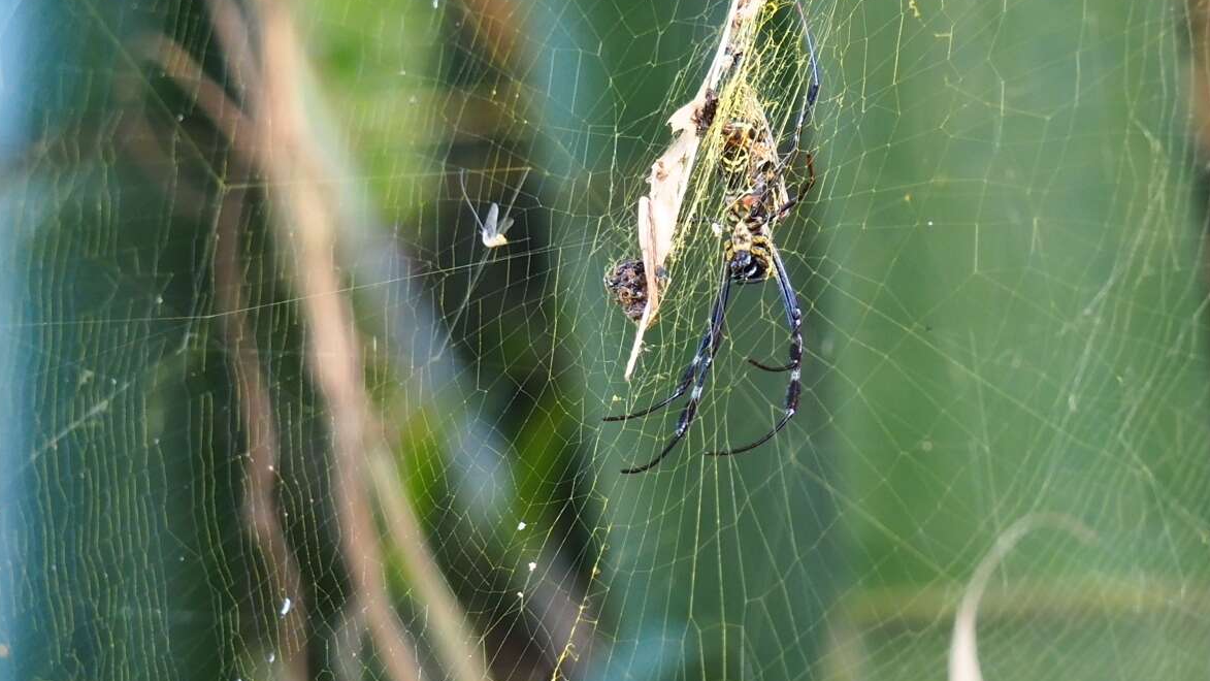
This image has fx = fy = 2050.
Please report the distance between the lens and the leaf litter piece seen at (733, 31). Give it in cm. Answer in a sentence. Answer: The depth at the leaf litter piece seen at (733, 31) is 34 cm.
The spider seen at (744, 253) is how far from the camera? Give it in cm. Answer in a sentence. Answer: From where the picture was taken, the spider seen at (744, 253) is about 40 cm away.
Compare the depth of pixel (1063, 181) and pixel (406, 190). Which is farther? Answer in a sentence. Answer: Seen from the camera, of pixel (1063, 181) and pixel (406, 190) the further one is pixel (406, 190).
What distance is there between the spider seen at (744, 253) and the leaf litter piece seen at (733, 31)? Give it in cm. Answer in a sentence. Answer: Between the spider seen at (744, 253) and the leaf litter piece seen at (733, 31), the distance is 8 cm.
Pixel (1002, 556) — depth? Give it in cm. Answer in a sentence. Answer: Looking through the camera, pixel (1002, 556) is about 34 cm away.
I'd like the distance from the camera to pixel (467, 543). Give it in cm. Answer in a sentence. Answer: The depth of pixel (467, 543) is 40 cm.
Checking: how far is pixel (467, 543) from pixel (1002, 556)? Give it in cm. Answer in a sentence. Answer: The real-world distance between pixel (467, 543) and pixel (1002, 556) is approximately 11 cm.
